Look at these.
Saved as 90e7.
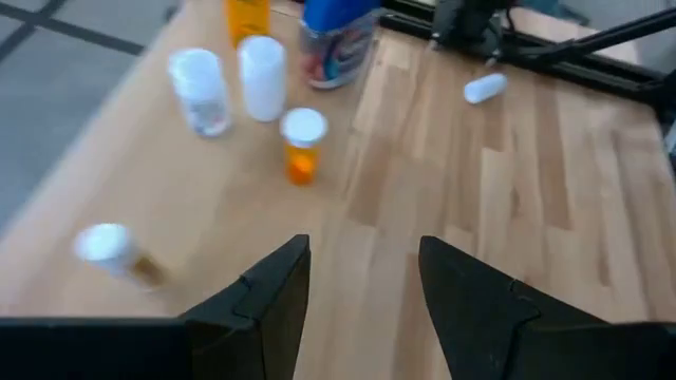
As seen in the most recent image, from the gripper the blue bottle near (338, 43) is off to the left.
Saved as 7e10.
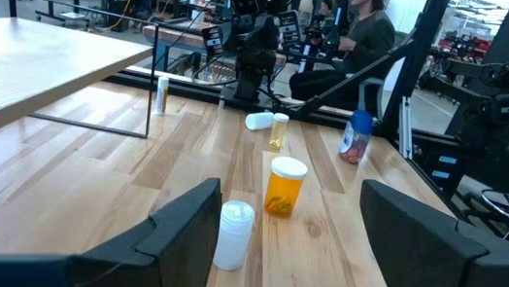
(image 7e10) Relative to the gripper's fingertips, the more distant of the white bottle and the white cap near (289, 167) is the white cap.
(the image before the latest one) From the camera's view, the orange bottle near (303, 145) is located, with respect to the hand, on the left.
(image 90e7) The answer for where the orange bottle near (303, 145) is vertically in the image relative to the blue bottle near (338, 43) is down.
